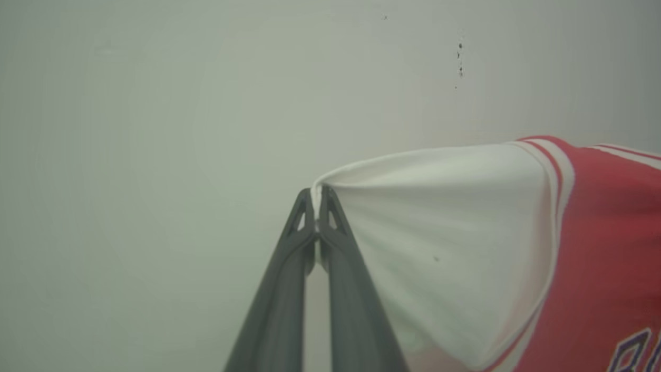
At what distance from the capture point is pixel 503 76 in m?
0.457

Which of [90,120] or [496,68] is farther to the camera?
[496,68]

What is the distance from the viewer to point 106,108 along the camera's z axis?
0.307 metres

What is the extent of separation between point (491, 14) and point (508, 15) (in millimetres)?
35

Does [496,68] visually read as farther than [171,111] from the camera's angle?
Yes

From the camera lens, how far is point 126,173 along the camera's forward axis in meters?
0.327

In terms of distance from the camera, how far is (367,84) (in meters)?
0.406

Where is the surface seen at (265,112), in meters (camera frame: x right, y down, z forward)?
(-0.092, -0.106, 0.366)

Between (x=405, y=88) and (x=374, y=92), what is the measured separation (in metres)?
0.058

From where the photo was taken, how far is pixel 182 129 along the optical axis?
338 millimetres

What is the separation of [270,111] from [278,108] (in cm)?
1.2

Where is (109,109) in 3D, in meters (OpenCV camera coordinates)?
(-0.275, -0.095, 0.308)

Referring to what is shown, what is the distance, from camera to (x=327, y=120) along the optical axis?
0.399 metres

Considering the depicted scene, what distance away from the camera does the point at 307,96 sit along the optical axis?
0.380 metres

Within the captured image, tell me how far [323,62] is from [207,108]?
7.02 inches

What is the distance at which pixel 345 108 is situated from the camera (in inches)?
15.87

